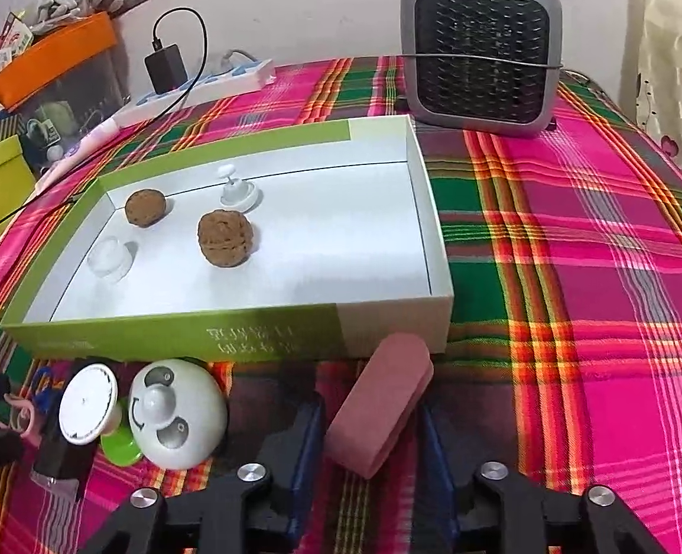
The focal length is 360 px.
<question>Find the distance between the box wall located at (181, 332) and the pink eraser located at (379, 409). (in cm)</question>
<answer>Around 7.9 centimeters</answer>
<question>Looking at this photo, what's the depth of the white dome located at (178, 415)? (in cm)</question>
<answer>Around 11.6 centimeters</answer>
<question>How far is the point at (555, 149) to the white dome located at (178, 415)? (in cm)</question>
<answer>Around 29.5 centimeters</answer>
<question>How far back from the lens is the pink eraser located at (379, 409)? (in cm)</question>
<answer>Around 10.5 centimeters</answer>
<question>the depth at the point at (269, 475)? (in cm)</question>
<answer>Around 7.4 centimeters</answer>
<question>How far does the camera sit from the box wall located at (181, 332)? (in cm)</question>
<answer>Around 12.9 centimeters</answer>
